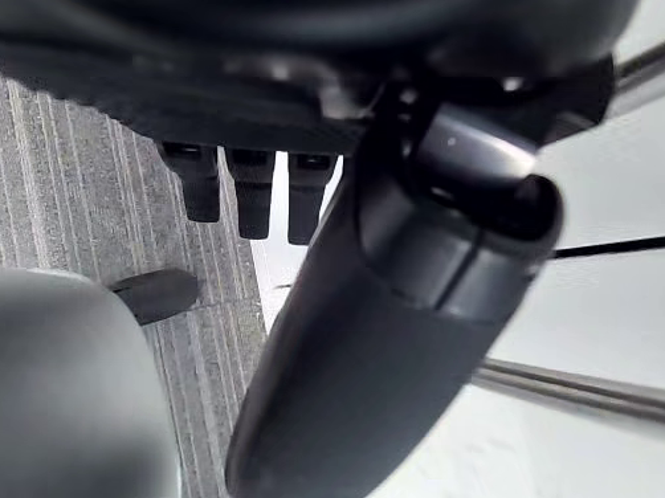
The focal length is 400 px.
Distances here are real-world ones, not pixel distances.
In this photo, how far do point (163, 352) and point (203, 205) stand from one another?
1.729ft

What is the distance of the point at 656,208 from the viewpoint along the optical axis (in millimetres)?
135

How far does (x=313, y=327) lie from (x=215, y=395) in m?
0.626

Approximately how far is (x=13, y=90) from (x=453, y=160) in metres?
0.751

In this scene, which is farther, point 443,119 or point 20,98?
point 20,98

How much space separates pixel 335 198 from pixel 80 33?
3.8 centimetres

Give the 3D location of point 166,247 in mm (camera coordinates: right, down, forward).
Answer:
(-265, -3, 633)

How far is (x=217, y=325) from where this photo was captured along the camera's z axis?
2.037 ft

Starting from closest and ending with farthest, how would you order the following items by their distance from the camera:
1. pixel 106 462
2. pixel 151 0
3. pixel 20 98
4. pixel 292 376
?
pixel 151 0 < pixel 292 376 < pixel 106 462 < pixel 20 98

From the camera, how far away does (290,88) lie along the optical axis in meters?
0.053

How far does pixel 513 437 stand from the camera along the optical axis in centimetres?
18.5

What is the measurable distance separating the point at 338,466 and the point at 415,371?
27mm

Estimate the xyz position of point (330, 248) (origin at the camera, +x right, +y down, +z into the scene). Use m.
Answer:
(0.000, 0.000, 0.059)

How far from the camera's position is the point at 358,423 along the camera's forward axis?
0.222 feet

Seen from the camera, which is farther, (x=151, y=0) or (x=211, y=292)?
(x=211, y=292)

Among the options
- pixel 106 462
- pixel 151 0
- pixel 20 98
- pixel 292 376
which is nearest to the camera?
pixel 151 0

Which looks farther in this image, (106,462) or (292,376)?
(106,462)

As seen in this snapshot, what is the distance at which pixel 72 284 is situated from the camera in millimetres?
118

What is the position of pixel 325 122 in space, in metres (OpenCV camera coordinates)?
(-0.001, -0.020, 0.061)

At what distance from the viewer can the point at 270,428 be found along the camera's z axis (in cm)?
7.4

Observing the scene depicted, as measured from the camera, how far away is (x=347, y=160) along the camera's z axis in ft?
0.225

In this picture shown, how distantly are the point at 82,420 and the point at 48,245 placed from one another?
61.0cm

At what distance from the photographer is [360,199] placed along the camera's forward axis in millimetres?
55
